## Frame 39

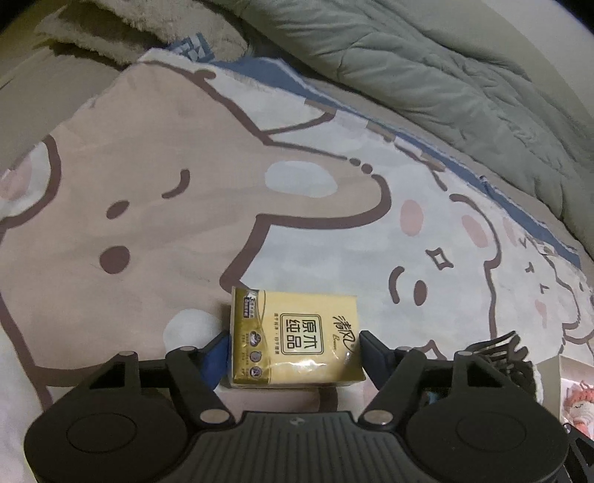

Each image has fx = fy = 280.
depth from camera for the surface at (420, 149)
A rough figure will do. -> About 32 cm
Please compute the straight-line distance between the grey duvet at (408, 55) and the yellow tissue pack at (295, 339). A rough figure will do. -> About 54 cm
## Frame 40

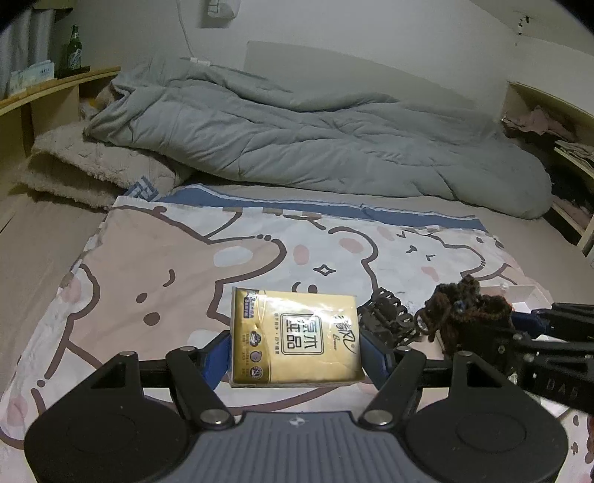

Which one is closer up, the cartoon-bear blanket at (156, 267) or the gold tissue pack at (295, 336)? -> The gold tissue pack
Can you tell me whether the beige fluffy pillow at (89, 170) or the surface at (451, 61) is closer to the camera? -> The beige fluffy pillow at (89, 170)
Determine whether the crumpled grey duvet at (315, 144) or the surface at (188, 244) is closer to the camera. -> The surface at (188, 244)
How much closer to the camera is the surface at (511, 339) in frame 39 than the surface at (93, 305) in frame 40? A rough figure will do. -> 15 cm
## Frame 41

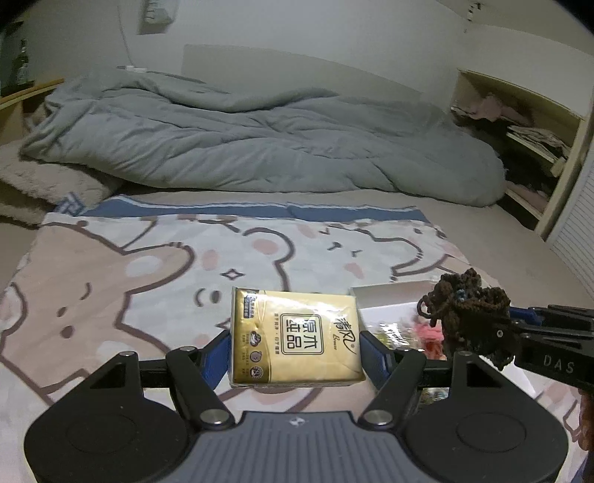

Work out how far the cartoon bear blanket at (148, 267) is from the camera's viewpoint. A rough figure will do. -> About 41 cm
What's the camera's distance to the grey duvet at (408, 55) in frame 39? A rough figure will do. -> About 37 cm
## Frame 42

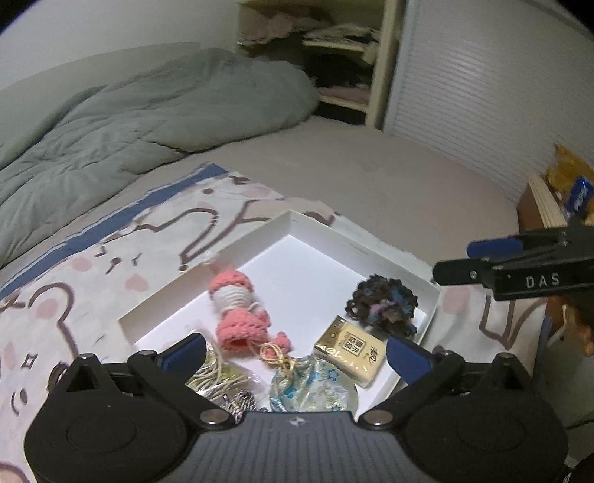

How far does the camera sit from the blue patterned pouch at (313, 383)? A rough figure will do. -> About 26 cm
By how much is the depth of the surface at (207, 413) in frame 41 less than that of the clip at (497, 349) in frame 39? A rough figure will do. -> 12 cm
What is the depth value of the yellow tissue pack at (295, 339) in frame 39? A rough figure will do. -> About 14 cm
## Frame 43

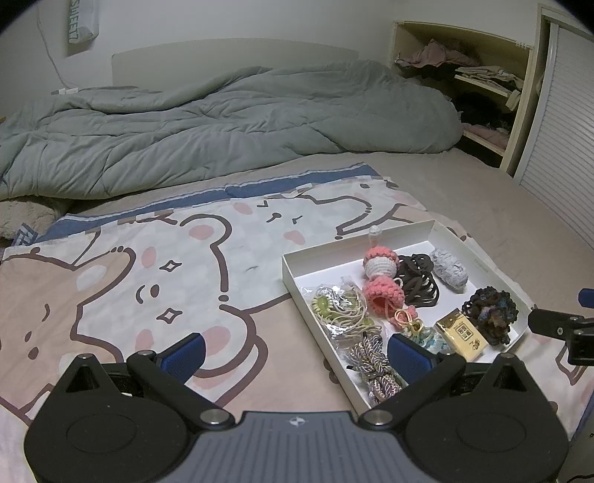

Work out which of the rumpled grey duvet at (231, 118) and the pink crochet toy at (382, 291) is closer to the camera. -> The pink crochet toy
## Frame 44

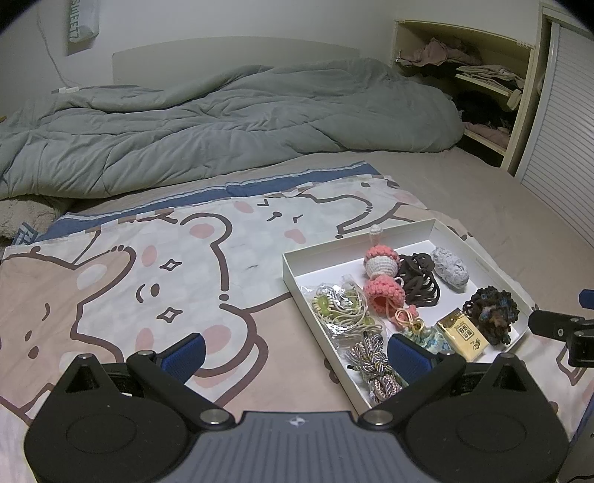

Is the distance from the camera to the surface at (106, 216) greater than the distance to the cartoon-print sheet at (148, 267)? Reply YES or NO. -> YES
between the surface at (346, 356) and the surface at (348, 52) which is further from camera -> The surface at (348, 52)
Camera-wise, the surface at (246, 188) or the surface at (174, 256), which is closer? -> The surface at (174, 256)
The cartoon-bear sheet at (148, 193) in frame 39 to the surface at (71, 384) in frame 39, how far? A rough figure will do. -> About 16 cm
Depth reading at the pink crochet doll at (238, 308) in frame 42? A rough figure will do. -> About 31 cm
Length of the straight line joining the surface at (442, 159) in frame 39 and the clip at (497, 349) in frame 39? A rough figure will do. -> About 29 cm
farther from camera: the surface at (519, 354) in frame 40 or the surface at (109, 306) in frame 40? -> The surface at (109, 306) in frame 40
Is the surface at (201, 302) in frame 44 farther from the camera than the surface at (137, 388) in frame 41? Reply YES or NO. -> YES
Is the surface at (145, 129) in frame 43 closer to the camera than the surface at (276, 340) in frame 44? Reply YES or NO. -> NO
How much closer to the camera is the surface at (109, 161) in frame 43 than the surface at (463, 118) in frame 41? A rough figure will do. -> 63 cm
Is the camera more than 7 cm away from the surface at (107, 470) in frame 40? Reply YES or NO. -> NO
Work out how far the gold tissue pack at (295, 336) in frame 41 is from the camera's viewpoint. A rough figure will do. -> About 13 cm
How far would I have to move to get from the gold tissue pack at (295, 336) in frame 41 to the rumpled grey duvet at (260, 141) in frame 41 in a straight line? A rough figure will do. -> About 71 cm
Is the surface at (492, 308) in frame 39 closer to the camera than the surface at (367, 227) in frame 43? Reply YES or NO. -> YES
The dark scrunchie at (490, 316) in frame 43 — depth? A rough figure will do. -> About 32 cm
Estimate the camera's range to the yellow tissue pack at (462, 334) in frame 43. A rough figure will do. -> About 31 cm
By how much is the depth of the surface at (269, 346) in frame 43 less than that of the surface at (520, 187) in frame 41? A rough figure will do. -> 64 cm
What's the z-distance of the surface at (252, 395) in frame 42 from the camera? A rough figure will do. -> About 25 cm
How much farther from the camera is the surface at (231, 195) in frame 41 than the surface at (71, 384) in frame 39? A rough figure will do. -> 55 cm
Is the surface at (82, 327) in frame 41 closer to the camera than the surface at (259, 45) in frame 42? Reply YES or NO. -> YES
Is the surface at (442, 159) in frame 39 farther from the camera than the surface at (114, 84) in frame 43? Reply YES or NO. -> NO
